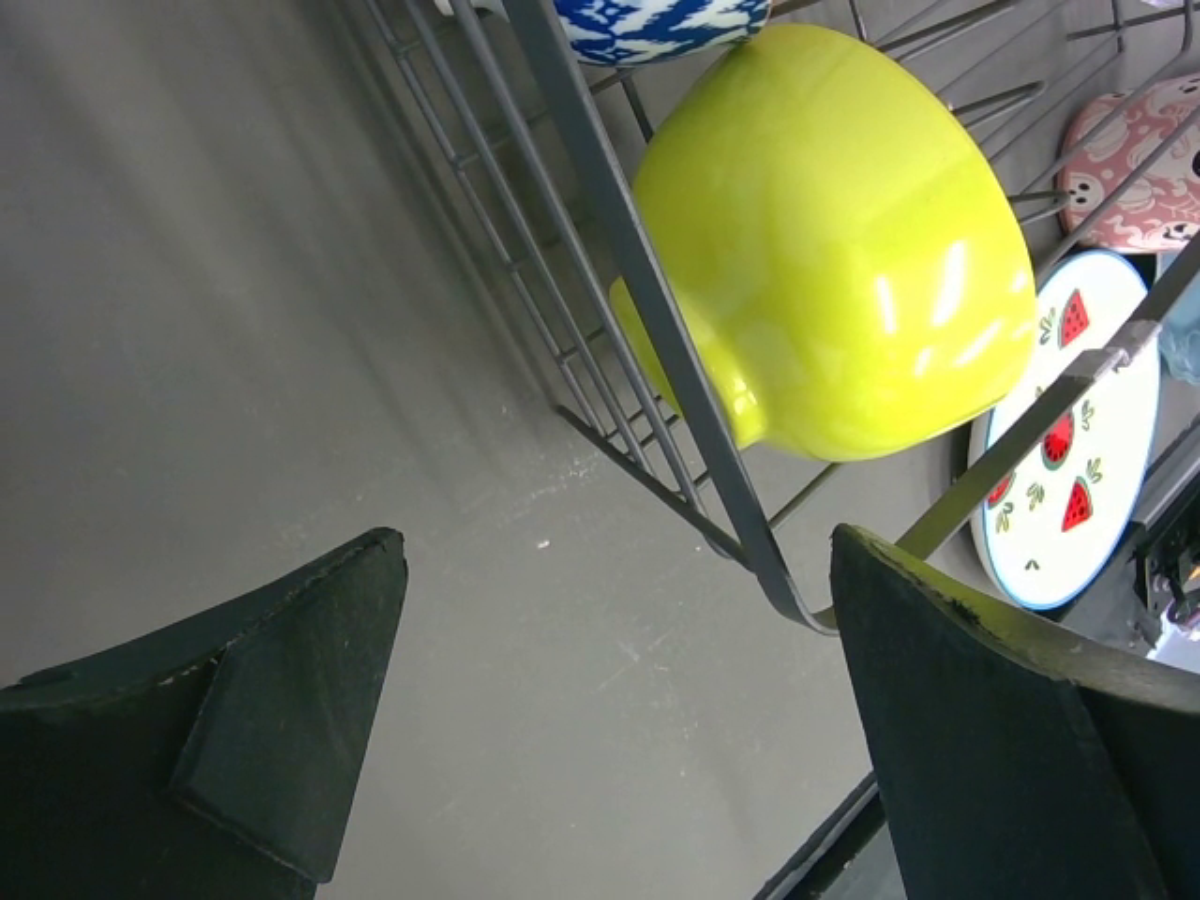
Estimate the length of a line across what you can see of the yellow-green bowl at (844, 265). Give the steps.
Actual size ≈ 9.4 cm
Edges: (753, 38), (922, 441)
Apparent size = √((922 − 753)² + (441 − 38)²) = 437 px
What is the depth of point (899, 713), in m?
0.110
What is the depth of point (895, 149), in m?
0.139
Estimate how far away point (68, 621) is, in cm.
17.8
